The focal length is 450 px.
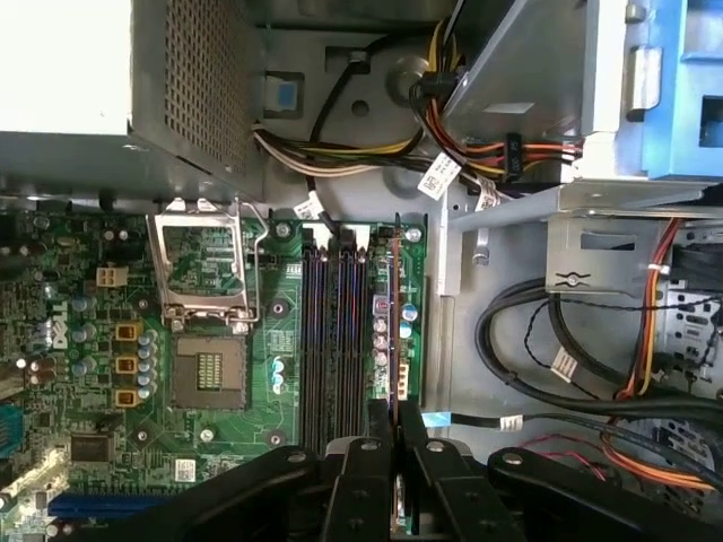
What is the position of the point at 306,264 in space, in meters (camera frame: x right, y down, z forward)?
(-0.030, -0.006, 0.241)

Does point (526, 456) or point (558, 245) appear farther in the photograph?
point (558, 245)

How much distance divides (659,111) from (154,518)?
132 millimetres

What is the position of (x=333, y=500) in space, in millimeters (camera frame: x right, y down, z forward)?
(-5, 43, 85)

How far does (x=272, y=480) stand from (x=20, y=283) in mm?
230

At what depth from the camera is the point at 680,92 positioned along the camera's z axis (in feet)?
0.307

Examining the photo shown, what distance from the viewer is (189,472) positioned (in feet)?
0.829

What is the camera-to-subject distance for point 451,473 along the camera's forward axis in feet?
0.323

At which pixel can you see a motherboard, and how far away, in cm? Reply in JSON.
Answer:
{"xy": [101, 442], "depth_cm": 24.9}

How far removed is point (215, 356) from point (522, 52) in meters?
0.207

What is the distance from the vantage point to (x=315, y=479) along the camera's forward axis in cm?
10.3

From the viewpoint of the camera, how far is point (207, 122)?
0.512ft

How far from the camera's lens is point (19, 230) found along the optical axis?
0.794 ft

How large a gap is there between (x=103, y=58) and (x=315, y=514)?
0.117 m

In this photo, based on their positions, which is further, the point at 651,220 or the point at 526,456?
the point at 651,220

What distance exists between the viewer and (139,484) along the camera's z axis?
0.253m

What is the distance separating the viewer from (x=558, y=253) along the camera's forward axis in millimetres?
207

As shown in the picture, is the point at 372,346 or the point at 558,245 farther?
the point at 372,346
